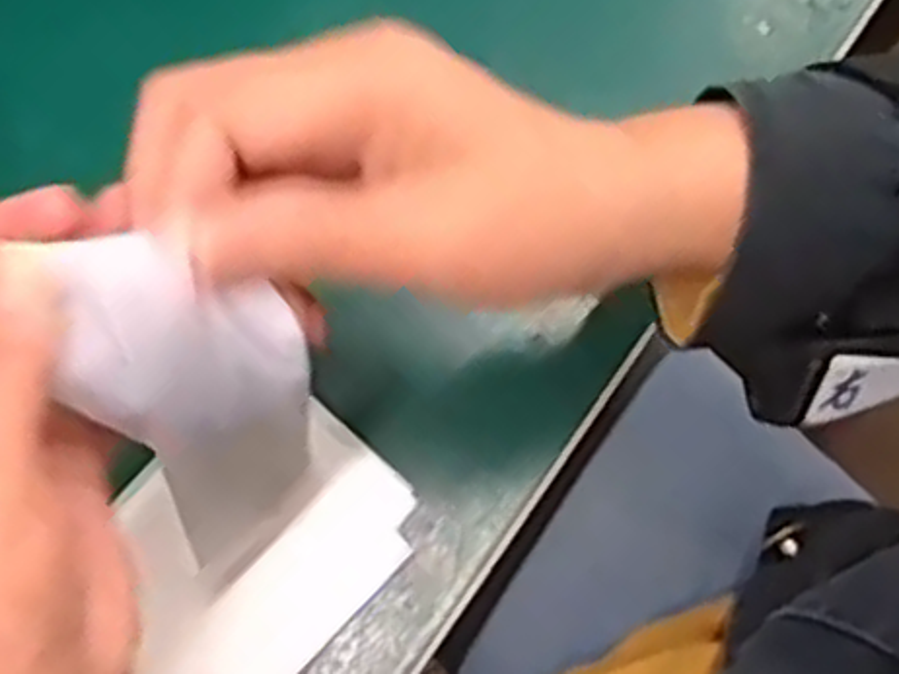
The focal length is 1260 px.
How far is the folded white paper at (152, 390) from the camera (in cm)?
31.0
